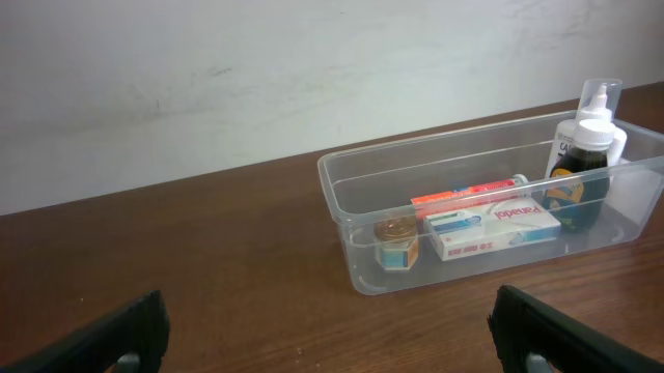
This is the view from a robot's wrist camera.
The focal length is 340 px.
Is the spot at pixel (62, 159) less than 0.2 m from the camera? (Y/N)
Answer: N
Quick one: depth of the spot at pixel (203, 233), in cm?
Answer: 45.4 cm
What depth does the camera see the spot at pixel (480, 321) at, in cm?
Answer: 28.1 cm
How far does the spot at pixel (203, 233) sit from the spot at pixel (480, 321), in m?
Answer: 0.349 m
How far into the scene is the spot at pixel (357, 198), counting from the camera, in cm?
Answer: 36.6 cm
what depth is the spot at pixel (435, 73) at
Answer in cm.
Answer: 62.4 cm
